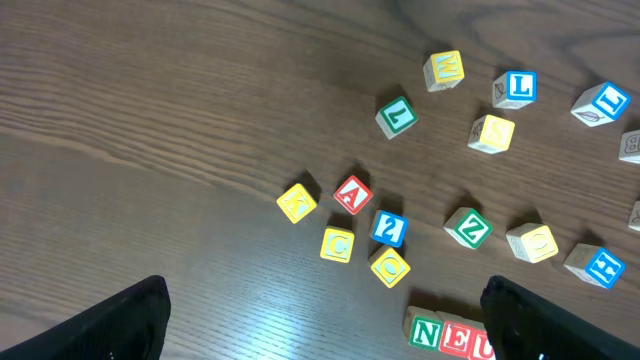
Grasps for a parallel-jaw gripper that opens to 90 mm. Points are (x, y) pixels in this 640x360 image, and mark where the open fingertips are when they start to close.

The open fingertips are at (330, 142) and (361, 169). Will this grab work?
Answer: No

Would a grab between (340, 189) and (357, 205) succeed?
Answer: No

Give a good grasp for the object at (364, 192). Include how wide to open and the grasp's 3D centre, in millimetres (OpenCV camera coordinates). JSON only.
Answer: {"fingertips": [[337, 180], [365, 209]], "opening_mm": 44, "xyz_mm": [31, 16, 349]}

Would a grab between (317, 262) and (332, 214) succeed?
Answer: Yes

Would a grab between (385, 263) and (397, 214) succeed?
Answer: No

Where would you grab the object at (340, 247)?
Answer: [[313, 237], [360, 246]]

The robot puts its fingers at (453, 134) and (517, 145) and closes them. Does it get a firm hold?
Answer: Yes

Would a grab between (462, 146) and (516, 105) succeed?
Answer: No

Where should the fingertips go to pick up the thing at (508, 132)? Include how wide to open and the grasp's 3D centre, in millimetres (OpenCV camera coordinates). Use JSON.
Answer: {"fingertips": [[459, 116], [510, 159]], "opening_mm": 72, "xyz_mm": [175, -46, 349]}

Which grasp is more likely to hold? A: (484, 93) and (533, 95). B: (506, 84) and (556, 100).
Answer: A

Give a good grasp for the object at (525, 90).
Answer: [[477, 91], [540, 96]]

